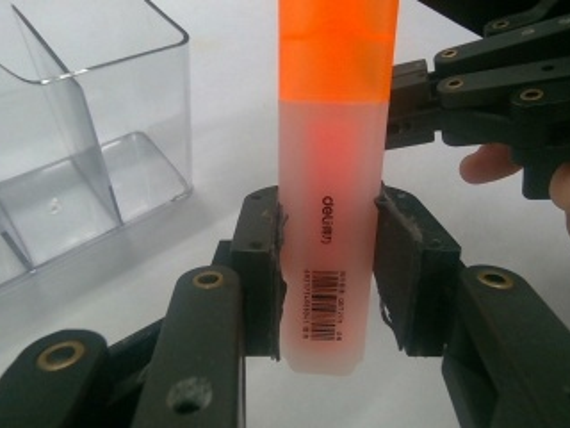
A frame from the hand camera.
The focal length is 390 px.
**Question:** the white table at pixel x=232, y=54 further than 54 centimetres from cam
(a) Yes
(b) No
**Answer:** b

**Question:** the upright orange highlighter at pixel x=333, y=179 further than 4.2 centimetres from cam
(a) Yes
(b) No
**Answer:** a

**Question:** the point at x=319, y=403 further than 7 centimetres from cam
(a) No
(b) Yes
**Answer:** b

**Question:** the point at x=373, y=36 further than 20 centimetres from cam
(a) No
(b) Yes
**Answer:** a

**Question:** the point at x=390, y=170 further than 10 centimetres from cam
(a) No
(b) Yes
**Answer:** b

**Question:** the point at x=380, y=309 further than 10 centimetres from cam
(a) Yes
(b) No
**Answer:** a

